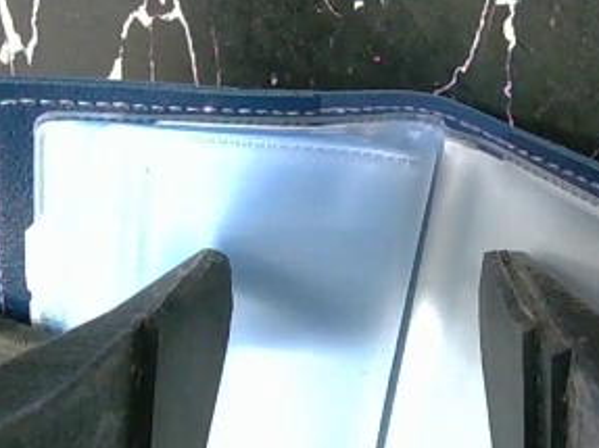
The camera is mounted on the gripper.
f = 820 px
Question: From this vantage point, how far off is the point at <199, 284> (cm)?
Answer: roughly 13.0 cm

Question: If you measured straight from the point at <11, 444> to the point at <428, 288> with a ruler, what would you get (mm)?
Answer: roughly 99 mm

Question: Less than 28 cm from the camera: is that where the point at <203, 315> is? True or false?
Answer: true

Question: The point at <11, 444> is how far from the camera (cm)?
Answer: roughly 7.1 cm

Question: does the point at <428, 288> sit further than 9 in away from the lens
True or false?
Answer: false

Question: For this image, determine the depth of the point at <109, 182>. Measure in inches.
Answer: roughly 5.8 in

